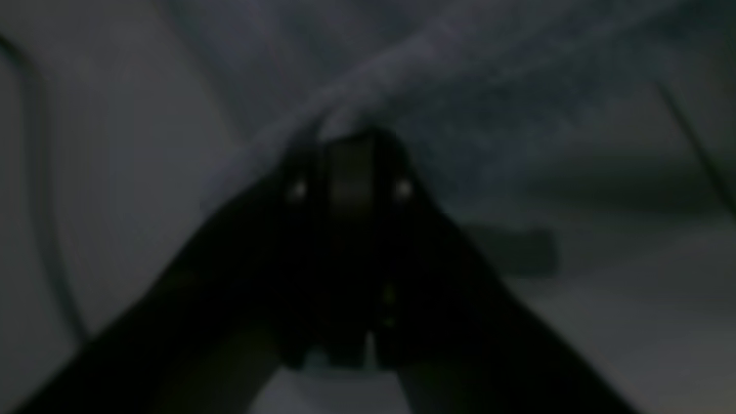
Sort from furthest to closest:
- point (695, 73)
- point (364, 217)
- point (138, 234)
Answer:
point (138, 234) → point (695, 73) → point (364, 217)

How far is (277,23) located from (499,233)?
0.084 meters

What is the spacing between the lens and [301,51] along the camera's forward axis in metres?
0.155

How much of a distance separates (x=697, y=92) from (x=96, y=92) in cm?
17.3

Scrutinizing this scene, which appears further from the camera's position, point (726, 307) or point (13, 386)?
point (13, 386)

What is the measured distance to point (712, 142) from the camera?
0.131 meters

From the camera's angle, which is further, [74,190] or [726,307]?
[74,190]

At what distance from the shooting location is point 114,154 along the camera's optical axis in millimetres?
180

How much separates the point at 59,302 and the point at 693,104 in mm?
209

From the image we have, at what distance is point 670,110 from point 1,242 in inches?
8.89

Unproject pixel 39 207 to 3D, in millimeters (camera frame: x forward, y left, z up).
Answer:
(196, 119, 0)

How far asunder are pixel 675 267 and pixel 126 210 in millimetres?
160

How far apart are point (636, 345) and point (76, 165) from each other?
0.178 m

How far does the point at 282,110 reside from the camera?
158 millimetres

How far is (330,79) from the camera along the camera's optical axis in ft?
0.502

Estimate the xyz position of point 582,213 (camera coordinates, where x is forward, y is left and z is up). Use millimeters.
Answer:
(140, -53, -2)

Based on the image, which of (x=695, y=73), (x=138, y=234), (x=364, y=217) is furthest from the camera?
(x=138, y=234)

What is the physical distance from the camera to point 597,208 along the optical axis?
0.455 ft

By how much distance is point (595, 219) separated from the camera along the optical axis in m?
0.139

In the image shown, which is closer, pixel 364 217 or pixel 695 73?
pixel 364 217

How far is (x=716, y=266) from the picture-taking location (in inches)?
5.16

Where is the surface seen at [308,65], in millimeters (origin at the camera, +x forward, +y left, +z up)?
(155, 17, 40)

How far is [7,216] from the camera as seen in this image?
7.96 inches
